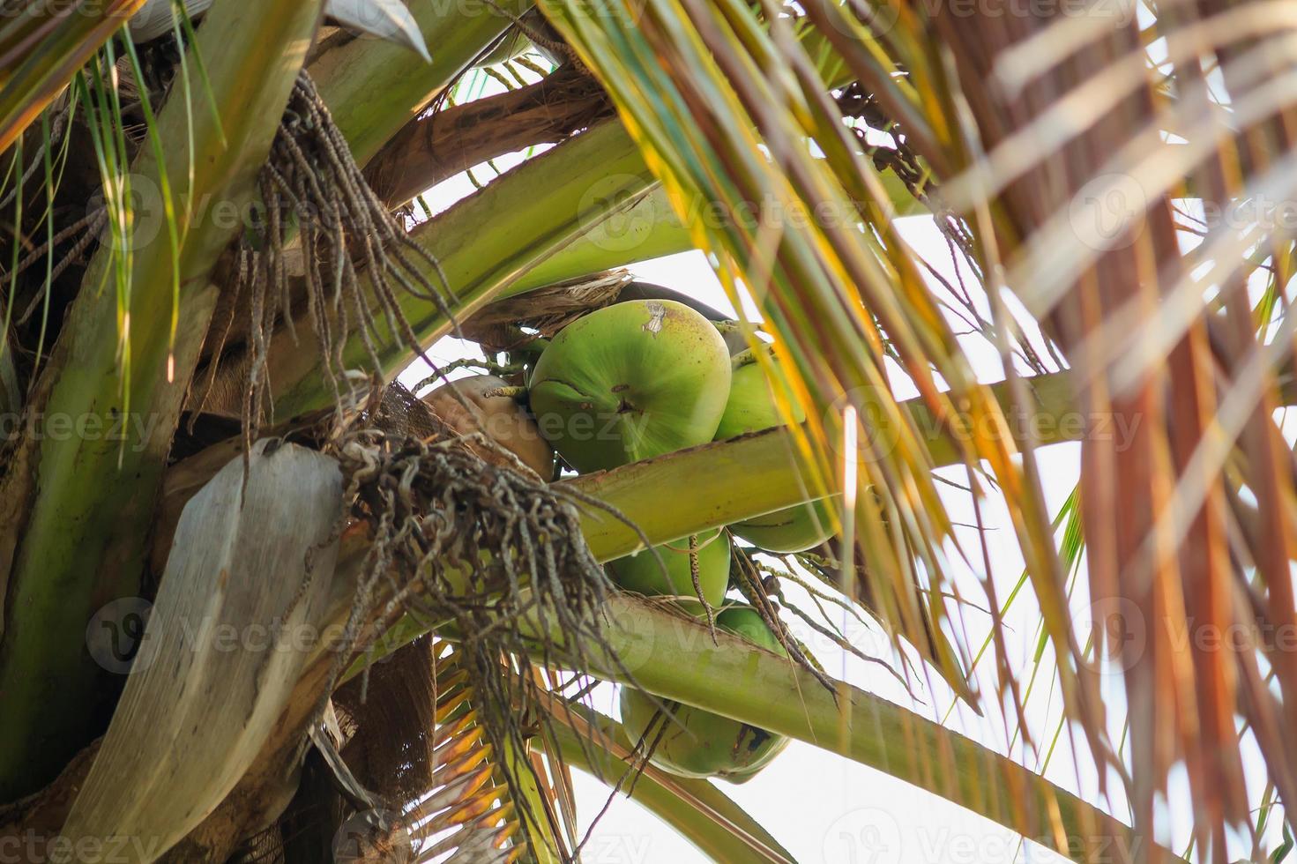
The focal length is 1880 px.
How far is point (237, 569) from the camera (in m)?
1.43
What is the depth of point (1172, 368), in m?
0.95
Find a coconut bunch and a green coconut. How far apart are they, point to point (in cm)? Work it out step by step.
Coconut bunch: at (642, 420), depth ≈ 193.7 cm
Green coconut: at (630, 383), depth ≈ 192.9 cm
Difference across the image ≈ 3.9 cm
Depth difference = 193.7 − 192.9 = 0.8 cm
Straight-line distance = √(difference across the image² + depth difference²) = √(3.9² + 0.8²) = 4.0 cm
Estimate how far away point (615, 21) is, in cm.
110.0
